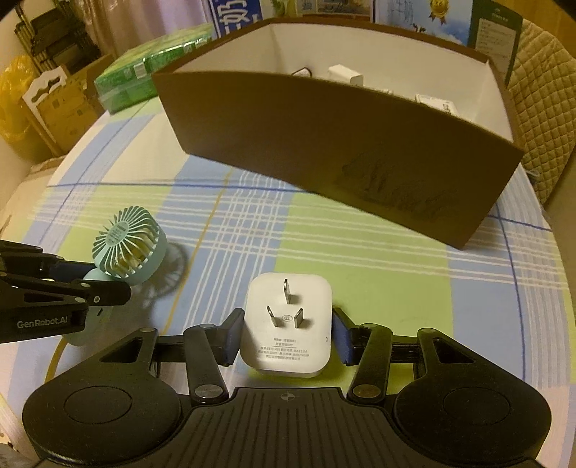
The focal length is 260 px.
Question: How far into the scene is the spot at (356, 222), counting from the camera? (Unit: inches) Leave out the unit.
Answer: 9.2

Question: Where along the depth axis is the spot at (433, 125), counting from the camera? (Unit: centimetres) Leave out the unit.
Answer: 13.5

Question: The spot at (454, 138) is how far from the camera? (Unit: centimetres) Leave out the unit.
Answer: 13.3

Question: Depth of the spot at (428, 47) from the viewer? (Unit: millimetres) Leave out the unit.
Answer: 245

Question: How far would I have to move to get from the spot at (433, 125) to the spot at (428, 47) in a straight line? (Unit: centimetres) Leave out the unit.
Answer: 24.3

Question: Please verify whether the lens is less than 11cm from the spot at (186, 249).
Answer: No.

